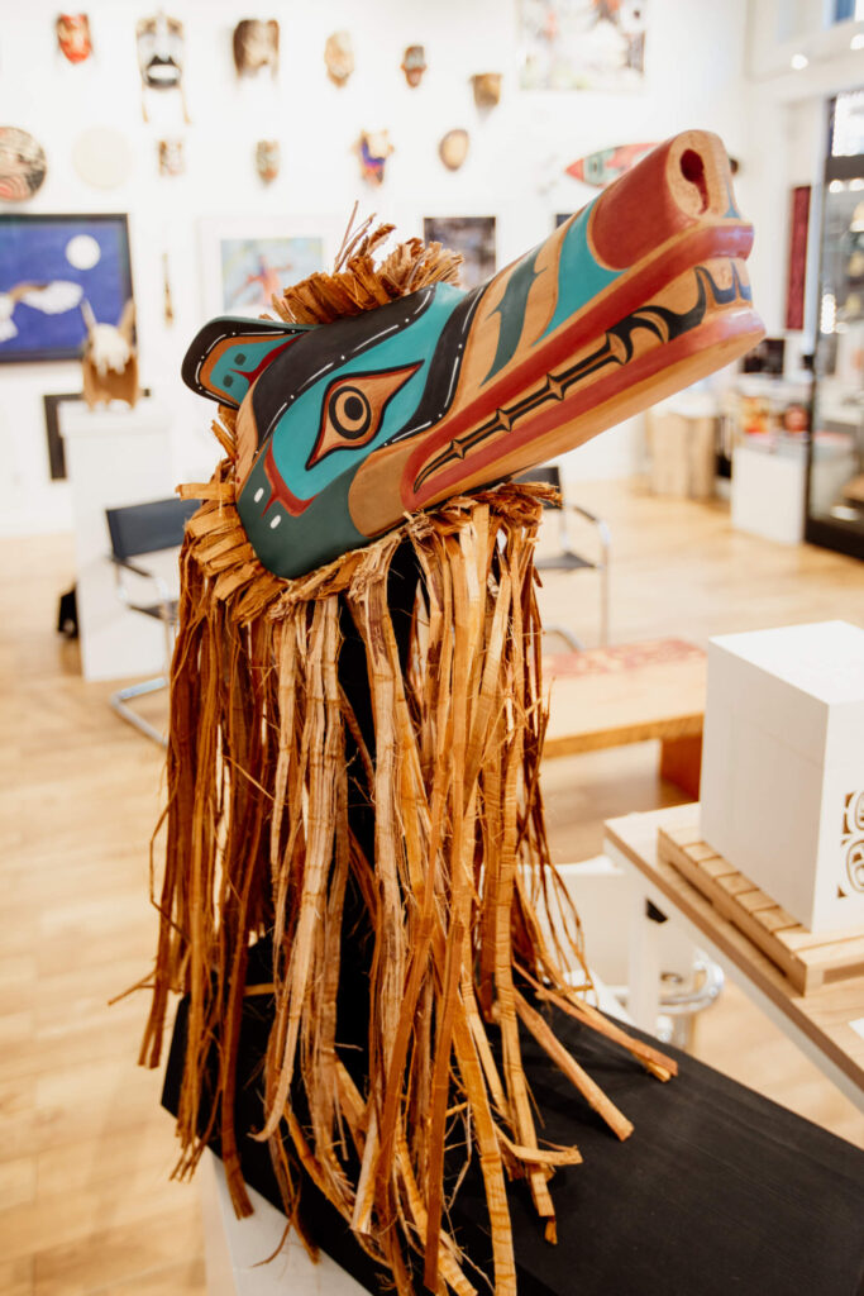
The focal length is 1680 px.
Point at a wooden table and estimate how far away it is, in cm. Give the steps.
Location: (630, 703)
Opposite edges: (544, 686), (702, 714)
Apparent size = √((702 - 544)² + (714 - 686)²) = 160 px
True size ≈ 39.6 cm
Distance = focal length × true size / apparent size = 1680 × 39.6 / 160 = 415.8 cm
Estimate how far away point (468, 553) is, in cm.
219.7
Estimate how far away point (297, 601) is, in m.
2.264
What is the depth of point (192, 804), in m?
2.398
